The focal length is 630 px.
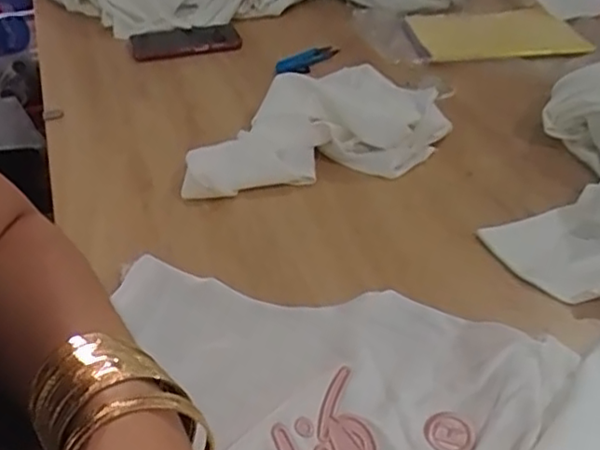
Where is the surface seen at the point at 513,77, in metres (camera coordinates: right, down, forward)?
(0.308, -0.212, 0.902)

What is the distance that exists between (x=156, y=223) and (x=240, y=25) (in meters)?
0.511

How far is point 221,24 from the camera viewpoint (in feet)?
3.490

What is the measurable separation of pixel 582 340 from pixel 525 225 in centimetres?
15.4

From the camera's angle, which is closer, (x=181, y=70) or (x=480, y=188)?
(x=480, y=188)

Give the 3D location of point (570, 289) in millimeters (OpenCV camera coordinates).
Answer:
(234, 56, 541)

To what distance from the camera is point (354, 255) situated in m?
0.592

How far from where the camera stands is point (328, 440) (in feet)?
1.427

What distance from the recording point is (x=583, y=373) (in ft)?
1.557

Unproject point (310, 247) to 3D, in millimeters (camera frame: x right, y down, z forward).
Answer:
(10, 22, 607)

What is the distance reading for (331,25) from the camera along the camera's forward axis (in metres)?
1.113

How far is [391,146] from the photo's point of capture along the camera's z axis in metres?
0.693

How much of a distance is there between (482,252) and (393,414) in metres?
0.217

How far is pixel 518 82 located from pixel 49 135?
2.111 feet

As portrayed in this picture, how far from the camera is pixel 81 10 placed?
1.061m

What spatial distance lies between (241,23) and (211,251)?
57.1cm

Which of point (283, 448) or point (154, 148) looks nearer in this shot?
point (283, 448)

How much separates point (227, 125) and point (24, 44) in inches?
31.82

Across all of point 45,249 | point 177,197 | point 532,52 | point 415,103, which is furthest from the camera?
point 532,52

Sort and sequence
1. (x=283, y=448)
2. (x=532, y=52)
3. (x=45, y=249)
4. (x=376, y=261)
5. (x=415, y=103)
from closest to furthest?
(x=45, y=249), (x=283, y=448), (x=376, y=261), (x=415, y=103), (x=532, y=52)

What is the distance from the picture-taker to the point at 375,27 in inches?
39.35

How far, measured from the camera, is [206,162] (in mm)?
643

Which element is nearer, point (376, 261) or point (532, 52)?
point (376, 261)
